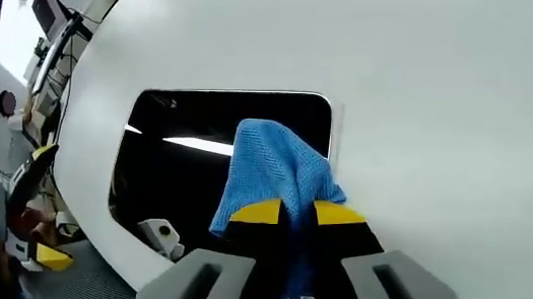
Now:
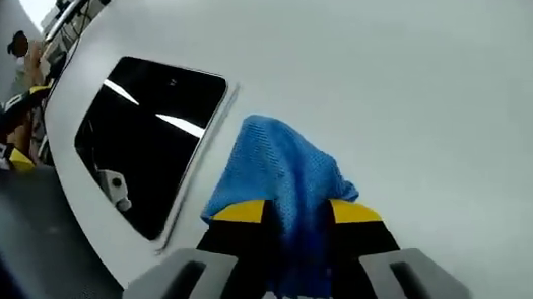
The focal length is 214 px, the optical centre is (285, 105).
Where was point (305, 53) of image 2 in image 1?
[378, 49]
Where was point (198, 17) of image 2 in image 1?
[223, 28]
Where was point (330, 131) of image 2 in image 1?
[436, 124]
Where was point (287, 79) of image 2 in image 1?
[377, 81]
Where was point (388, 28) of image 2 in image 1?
[432, 13]
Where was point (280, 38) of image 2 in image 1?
[344, 37]
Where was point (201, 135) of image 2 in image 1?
hidden
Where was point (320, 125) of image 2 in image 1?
[426, 120]
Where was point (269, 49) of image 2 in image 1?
[339, 51]
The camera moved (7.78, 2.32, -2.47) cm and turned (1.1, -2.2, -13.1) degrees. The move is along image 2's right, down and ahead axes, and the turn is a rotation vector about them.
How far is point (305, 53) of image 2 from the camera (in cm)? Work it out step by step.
Match in image 1: (378, 49)
Lens distortion: too large to triangulate
Estimated depth ≈ 19.1 cm
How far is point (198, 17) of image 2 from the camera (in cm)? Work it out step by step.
Match in image 1: (223, 28)
Lens distortion: too large to triangulate
Estimated depth ≈ 25.8 cm
